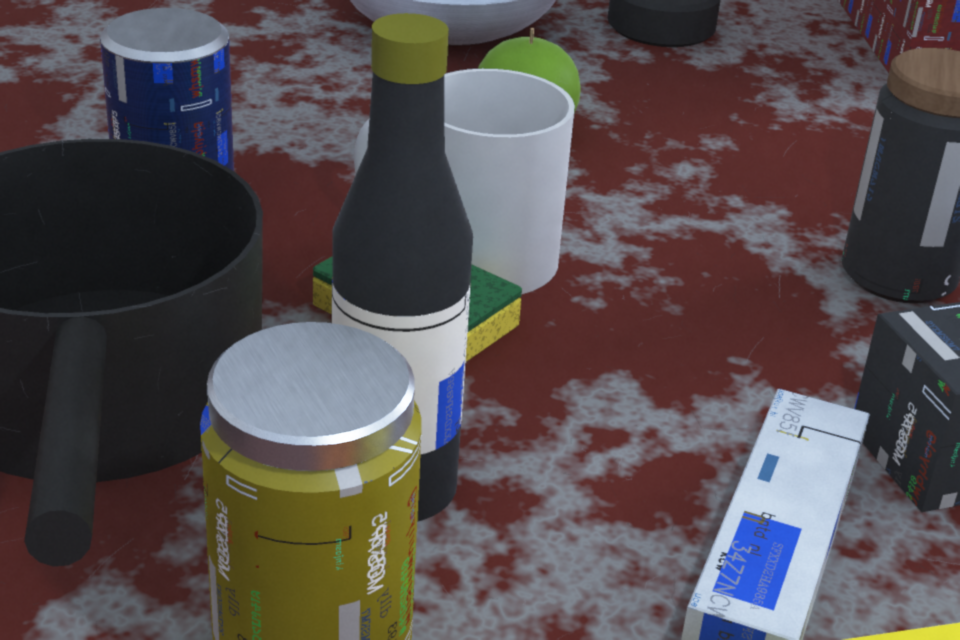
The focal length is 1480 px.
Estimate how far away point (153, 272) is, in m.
0.818
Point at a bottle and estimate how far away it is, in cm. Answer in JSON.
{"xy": [410, 240], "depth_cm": 60.4}
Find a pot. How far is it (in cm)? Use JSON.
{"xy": [155, 353], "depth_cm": 66.6}
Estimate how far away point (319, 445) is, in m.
0.499
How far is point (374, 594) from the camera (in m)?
0.544
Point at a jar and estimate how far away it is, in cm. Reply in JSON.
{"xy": [311, 486], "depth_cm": 50.6}
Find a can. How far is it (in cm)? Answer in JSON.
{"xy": [169, 81], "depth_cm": 84.5}
